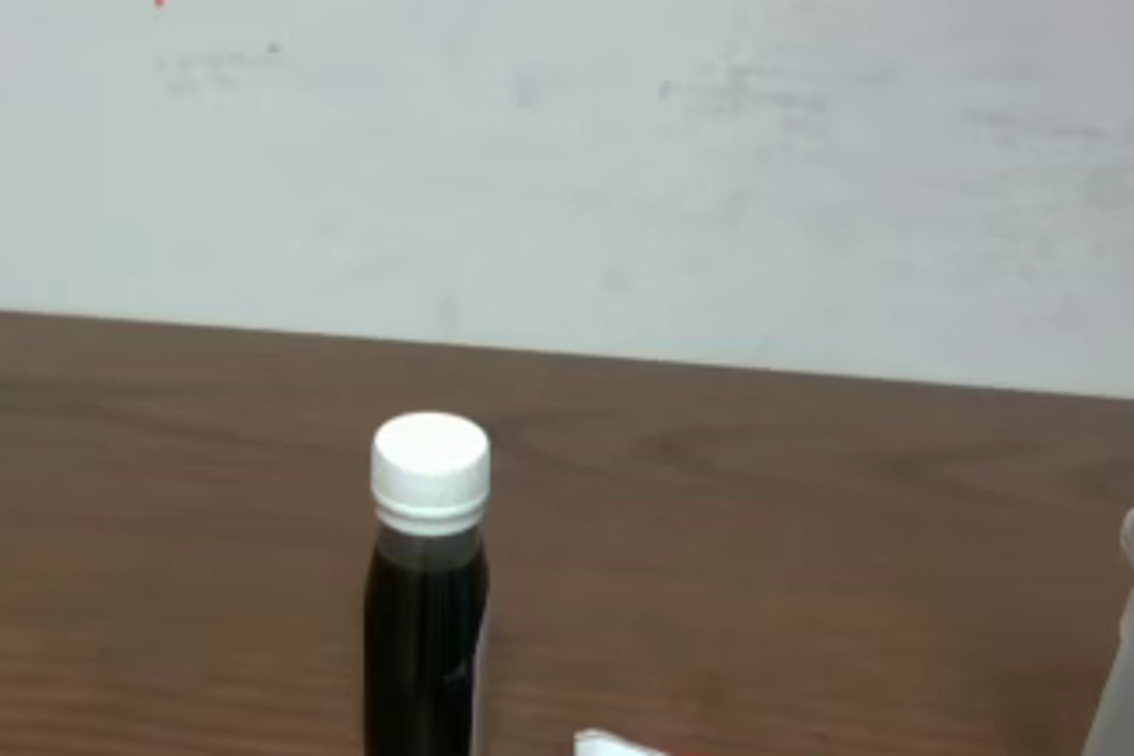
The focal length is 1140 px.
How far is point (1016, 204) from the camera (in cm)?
55.3
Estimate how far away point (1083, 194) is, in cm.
55.0
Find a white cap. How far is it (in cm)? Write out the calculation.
Position in the image: (432, 446)
Edge pixels: (430, 414), (430, 533)
Apparent span = 533 - 414 = 119 px
True span ≈ 3.0 cm
Distance from the camera = focal length × true span / apparent span = 1140 × 3.0 / 119 = 28.7 cm
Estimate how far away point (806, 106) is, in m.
0.531
